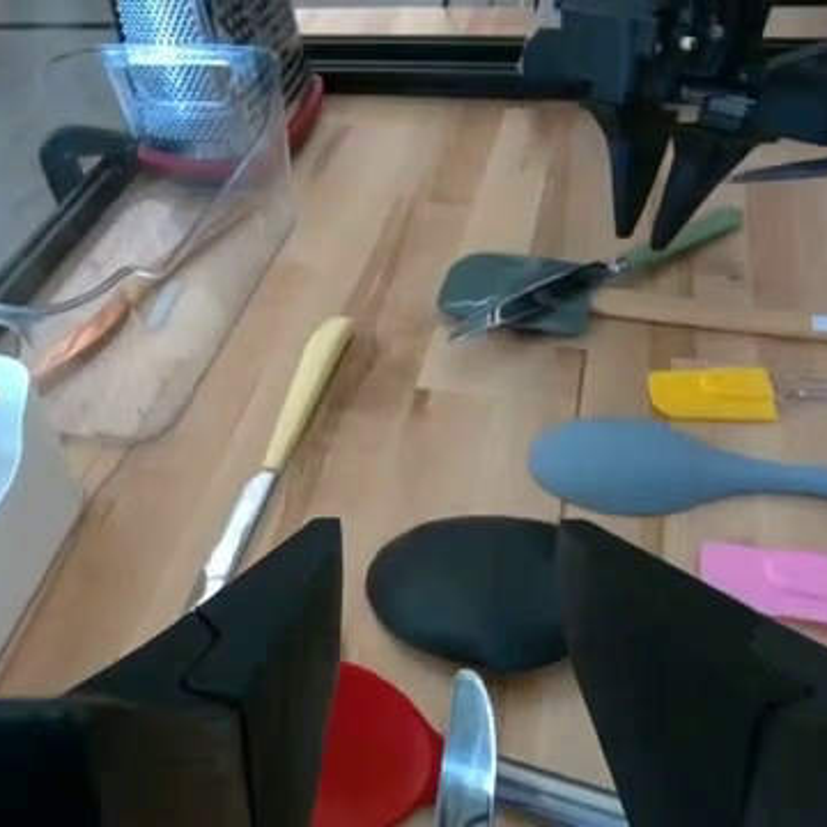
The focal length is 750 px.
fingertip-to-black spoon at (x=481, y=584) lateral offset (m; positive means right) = 0.029
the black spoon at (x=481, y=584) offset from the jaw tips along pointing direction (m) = 0.166
